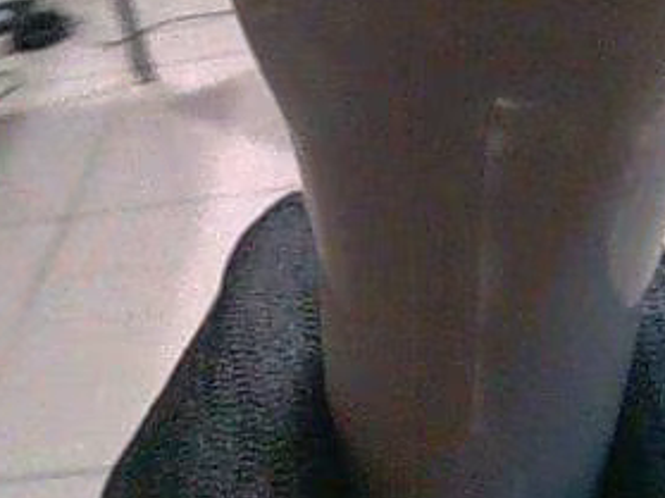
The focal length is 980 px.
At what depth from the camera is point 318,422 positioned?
2.45 inches

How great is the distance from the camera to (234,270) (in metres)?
0.08

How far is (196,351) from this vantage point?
0.07 meters

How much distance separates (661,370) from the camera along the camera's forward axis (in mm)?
65

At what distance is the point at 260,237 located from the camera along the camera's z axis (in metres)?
0.07

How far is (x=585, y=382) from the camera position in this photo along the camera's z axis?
0.186ft

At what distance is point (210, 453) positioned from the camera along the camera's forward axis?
2.37 inches
